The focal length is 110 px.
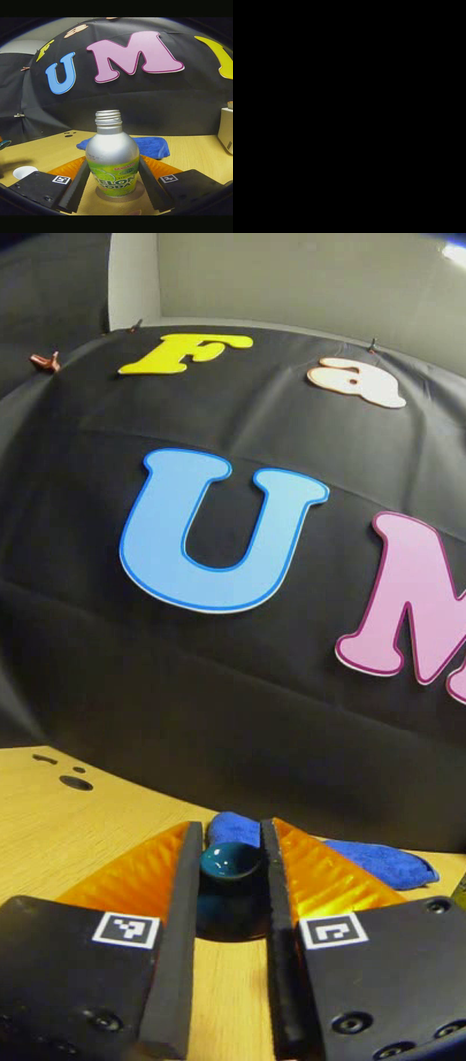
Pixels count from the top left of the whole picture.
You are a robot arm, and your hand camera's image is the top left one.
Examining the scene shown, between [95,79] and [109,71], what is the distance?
3.40 inches

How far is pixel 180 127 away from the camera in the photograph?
0.385 meters

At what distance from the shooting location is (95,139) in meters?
0.112

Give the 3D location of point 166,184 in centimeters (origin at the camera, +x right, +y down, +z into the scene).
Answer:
(4.5, 6.6, 6.3)

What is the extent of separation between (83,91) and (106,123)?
467 mm

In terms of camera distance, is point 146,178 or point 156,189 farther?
point 146,178

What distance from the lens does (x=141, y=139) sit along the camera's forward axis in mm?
394

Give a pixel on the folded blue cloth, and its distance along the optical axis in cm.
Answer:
[150, 145], 32.9 cm

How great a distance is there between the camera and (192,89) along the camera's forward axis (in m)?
0.312

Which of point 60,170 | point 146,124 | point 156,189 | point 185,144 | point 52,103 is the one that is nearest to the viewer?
point 156,189

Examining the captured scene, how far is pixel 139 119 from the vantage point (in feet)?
1.481

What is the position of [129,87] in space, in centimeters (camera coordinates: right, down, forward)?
(5.4, -14.0, 41.6)

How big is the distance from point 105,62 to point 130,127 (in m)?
0.360

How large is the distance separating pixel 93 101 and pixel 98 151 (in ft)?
1.457

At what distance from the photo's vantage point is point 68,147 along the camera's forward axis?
45.3 centimetres

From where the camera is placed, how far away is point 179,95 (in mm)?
346

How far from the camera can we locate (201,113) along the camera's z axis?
322mm

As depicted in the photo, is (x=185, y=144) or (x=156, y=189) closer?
(x=156, y=189)
